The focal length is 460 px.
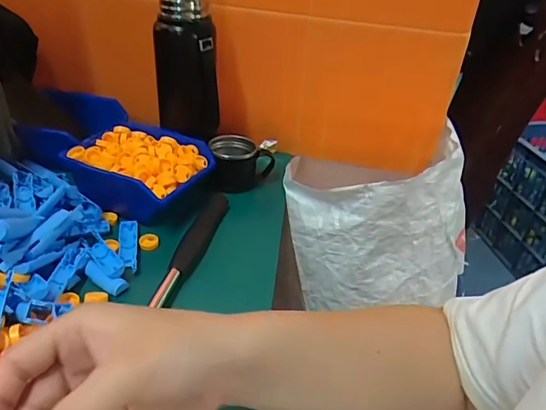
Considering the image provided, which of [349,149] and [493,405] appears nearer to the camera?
[493,405]

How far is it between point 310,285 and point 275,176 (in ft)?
0.483

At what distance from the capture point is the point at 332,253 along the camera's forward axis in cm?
53.9

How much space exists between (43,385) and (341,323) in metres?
0.188

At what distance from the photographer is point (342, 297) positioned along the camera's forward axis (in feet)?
1.829

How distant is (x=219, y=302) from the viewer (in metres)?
0.603

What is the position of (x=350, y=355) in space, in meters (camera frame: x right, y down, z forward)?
(0.051, 0.098, 0.301)

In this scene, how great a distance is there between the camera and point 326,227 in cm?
52.8

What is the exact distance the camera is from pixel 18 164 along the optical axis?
0.538 meters

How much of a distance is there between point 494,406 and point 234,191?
355 millimetres

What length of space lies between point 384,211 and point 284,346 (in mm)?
257

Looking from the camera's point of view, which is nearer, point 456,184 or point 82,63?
point 456,184

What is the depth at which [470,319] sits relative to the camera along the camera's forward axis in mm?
329

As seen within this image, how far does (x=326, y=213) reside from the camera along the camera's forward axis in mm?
530

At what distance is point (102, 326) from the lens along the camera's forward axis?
0.233 meters

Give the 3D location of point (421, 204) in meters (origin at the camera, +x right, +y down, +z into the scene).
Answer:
(0.163, 0.000, 0.506)

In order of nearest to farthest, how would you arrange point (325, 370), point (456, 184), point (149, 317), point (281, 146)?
point (149, 317) → point (325, 370) → point (456, 184) → point (281, 146)

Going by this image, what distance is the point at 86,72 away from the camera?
638mm

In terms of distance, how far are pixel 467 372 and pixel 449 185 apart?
0.248 meters

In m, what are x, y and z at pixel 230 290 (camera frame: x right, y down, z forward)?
(-0.057, 0.114, 0.605)

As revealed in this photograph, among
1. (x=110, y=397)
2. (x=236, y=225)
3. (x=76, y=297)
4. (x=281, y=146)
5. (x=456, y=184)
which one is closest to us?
(x=110, y=397)

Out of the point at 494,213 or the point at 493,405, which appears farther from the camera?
the point at 494,213

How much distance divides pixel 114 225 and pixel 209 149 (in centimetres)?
13.9
